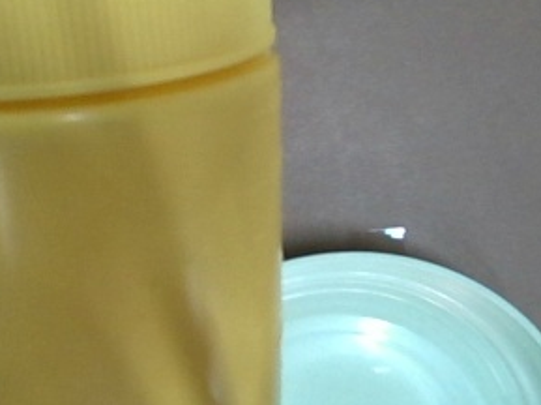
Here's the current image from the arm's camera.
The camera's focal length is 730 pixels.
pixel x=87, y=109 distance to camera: 3.0 in.
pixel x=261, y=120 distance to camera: 3.6 in.
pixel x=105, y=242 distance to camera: 3.2 in.
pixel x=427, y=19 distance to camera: 11.6 in.
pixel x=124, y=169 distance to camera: 3.1 in.
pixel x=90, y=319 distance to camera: 3.4 in.
